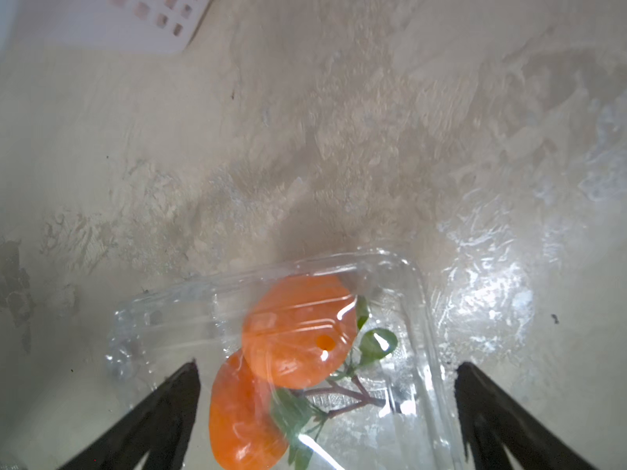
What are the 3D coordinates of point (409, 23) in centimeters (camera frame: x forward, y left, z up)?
(14.1, -5.3, 10.8)

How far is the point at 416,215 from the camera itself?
15.3 cm

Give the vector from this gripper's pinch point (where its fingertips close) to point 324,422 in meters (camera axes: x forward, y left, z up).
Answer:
(0.094, -0.002, -0.075)

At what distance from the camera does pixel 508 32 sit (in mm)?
127

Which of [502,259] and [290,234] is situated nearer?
[502,259]

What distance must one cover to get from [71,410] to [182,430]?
0.324 m

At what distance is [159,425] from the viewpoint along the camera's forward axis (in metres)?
0.078

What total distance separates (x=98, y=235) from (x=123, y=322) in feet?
0.252

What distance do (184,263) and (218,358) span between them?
0.252 feet

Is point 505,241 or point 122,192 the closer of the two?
point 505,241

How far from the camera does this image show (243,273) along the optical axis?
0.657 feet

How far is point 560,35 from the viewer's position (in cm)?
12.0

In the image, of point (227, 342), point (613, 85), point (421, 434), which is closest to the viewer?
point (613, 85)

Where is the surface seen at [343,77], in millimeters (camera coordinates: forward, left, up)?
(156, -18, 88)

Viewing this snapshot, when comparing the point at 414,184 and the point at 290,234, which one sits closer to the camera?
the point at 414,184

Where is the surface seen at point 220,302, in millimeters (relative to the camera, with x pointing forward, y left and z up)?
(211, 72, -49)

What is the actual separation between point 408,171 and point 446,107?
0.036 meters

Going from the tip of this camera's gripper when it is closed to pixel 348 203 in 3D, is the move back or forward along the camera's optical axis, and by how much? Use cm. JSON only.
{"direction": "forward", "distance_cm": 7.0}

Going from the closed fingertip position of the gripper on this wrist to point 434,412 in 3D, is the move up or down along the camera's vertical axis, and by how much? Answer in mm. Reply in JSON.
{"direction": "down", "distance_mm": 56}

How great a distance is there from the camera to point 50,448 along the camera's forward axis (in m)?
0.324

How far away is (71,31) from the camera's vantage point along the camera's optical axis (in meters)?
0.221

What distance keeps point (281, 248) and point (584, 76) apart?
0.604 ft

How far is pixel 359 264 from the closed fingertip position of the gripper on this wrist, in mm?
84

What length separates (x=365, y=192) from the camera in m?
0.161

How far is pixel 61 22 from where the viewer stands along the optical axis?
0.732 feet

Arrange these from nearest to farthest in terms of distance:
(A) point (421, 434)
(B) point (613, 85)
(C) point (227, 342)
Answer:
(B) point (613, 85), (A) point (421, 434), (C) point (227, 342)

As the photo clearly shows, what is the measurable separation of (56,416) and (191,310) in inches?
9.62
